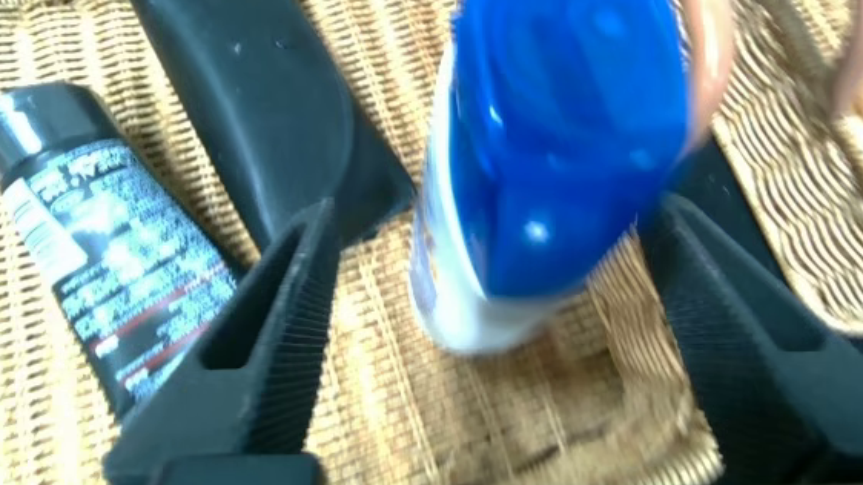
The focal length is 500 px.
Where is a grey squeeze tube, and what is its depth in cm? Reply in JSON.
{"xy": [298, 151], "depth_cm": 19.8}
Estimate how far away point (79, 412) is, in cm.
19.8
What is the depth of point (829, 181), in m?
0.205
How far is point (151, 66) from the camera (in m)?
0.245
